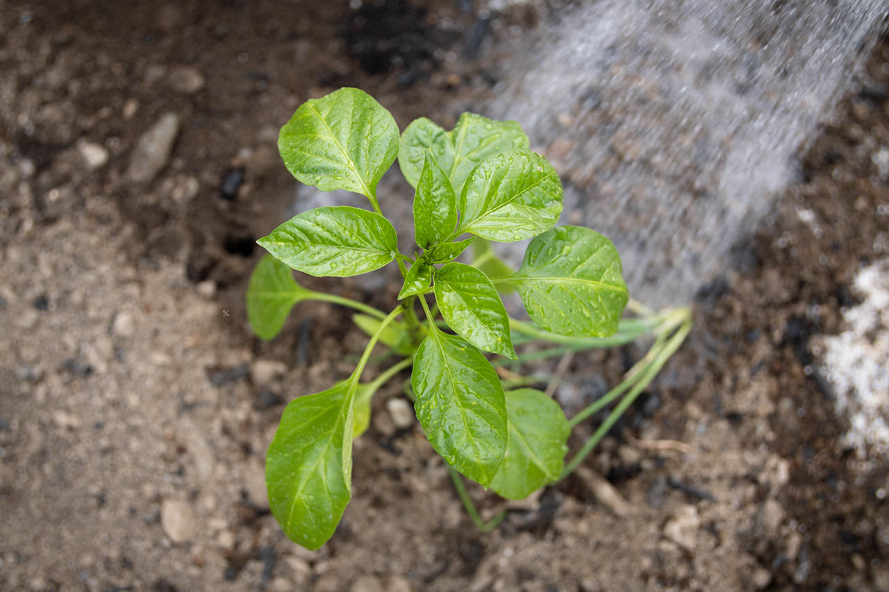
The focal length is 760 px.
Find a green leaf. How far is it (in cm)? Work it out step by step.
Location: (312, 465)
Opposite edges: (300, 543), (326, 390)
Size in the image = sqrt((326 - 300)^2 + (543 - 390)^2) = 155 px
Physical size ≈ 6.0 cm
Depth = focal length * physical size / size in the image = 760 * 6.0 / 155 = 29.4 cm
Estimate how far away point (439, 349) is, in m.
0.284
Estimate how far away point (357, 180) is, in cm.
29.7
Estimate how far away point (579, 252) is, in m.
0.301
